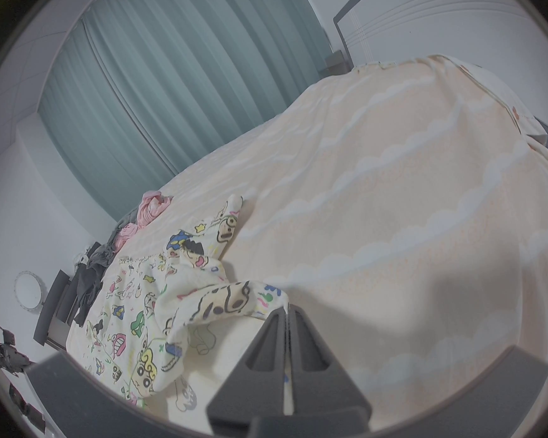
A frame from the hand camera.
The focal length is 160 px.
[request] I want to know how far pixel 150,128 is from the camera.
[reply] approx. 119.1 cm
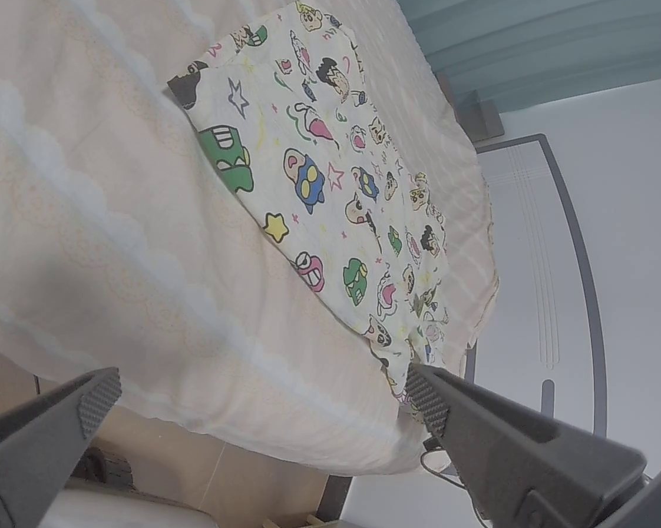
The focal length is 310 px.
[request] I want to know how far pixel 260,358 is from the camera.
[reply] approx. 20.7 cm
